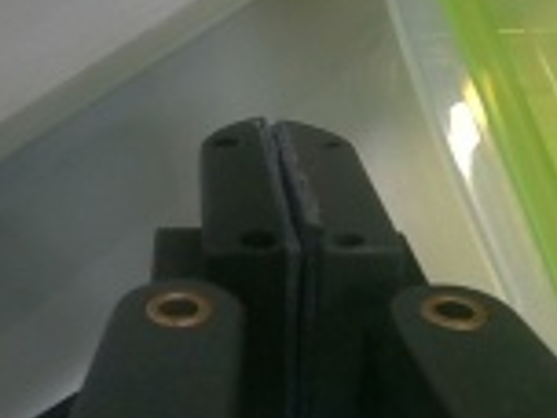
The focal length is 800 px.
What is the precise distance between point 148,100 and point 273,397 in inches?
3.29

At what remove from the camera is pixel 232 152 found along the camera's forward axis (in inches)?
4.56

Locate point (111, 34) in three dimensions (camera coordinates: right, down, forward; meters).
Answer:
(-0.030, -0.031, 0.142)

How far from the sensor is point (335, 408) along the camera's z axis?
88mm

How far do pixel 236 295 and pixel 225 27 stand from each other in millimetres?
95

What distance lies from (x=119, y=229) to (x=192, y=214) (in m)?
0.014

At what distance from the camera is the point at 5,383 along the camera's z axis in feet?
0.413

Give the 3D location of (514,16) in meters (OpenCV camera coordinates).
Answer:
(0.054, -0.044, 0.187)

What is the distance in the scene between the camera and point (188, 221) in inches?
5.75

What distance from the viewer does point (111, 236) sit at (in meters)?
0.141

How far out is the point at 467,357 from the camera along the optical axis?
73 mm

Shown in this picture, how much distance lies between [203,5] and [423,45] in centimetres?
5.1

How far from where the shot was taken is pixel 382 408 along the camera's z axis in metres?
0.084

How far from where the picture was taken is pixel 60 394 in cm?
12.7

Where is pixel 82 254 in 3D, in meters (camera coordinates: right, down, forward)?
(-0.035, 0.008, 0.138)

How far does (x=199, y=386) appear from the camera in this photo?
0.068 metres

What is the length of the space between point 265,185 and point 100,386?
42 millimetres

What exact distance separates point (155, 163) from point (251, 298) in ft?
0.225
